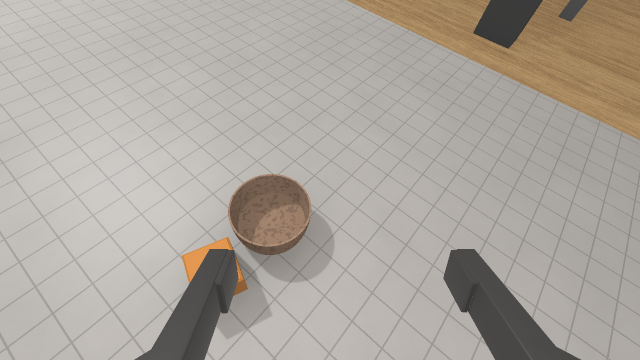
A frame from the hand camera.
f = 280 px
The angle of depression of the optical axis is 55°.
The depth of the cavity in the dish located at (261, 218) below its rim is 2.1 cm.
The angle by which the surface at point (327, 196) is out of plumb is 90°.
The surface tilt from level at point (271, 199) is 0°.
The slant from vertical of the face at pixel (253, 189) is 6°.
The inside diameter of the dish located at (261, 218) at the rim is 5.3 cm.
